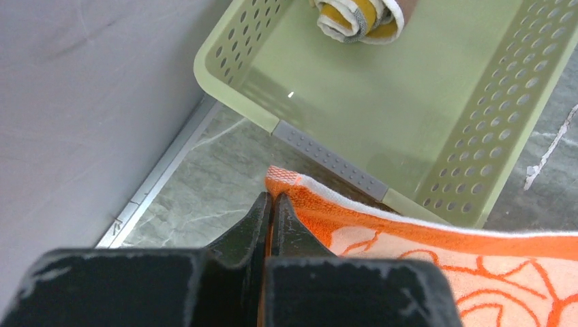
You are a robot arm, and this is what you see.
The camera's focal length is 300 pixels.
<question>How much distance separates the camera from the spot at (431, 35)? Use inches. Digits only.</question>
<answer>11.0</answer>
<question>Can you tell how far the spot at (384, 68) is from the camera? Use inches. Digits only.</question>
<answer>10.8</answer>
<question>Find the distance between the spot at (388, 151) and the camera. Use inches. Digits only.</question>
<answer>10.6</answer>
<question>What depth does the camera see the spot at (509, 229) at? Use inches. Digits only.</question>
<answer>10.7</answer>
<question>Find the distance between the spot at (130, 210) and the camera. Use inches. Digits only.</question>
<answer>11.5</answer>
